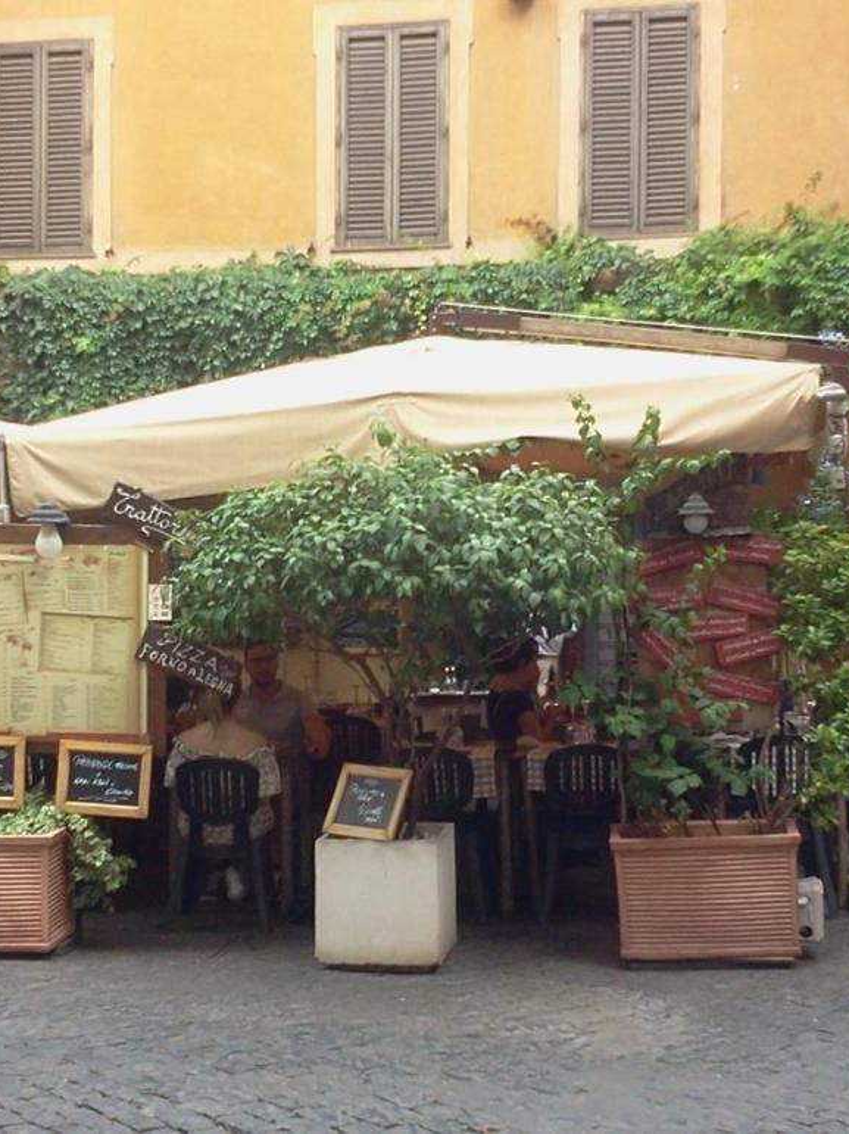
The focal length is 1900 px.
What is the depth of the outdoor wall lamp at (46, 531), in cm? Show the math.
Edges: (48, 503), (48, 559)
Real size ≈ 23.9 cm
Apparent size = 559 − 503 = 56 px
Depth = focal length × real size / apparent size = 1900 × 23.9 / 56 = 810.9 cm
